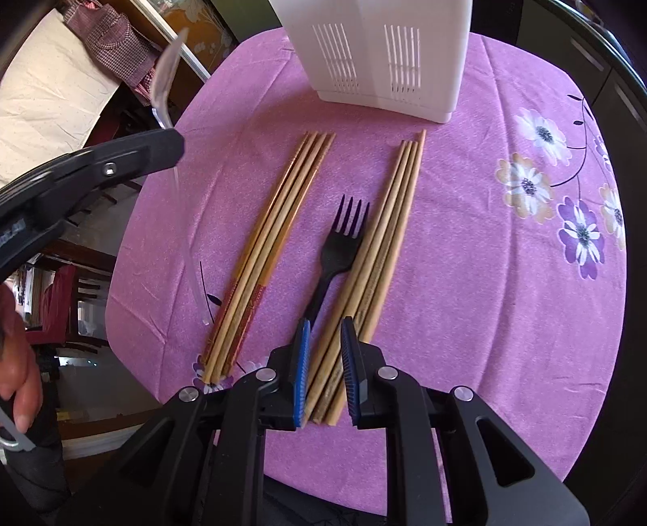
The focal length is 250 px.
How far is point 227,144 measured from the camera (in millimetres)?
235

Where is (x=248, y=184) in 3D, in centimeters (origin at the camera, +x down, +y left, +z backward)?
(-7.6, 6.7, -21.4)

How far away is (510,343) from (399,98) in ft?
0.686

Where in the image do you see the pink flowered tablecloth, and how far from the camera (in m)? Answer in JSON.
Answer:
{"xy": [505, 283], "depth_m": 0.141}

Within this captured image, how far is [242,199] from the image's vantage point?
21.2 cm

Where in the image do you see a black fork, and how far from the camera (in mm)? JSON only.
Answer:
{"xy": [341, 243], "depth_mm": 177}

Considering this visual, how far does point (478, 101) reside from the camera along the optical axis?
0.169 meters

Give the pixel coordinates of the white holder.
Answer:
(388, 53)

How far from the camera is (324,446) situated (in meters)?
0.151

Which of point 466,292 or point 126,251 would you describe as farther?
point 126,251

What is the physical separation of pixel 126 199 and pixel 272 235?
201.9 cm

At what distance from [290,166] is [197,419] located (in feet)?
0.644

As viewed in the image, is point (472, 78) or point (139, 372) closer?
point (472, 78)

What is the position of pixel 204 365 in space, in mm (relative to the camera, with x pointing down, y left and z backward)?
(86, 103, -189)

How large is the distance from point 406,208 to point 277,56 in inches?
11.92

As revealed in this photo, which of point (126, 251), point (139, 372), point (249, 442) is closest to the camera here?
point (249, 442)

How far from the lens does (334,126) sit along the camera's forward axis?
20.2cm

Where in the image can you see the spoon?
[165,77]

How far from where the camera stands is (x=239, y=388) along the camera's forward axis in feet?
0.221

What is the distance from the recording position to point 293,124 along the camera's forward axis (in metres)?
0.215

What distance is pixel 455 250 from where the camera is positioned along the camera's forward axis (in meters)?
0.156
